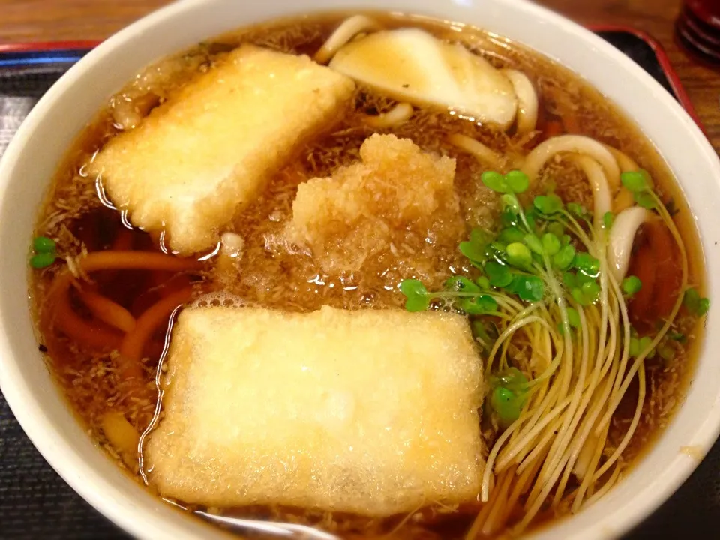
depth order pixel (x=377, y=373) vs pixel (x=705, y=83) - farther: pixel (x=705, y=83)
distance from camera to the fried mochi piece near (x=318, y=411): 8.0 inches
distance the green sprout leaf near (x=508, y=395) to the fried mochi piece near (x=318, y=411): 1.8 inches
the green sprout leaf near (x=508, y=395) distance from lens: 8.4 inches
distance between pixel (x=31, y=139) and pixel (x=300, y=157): 2.8 inches
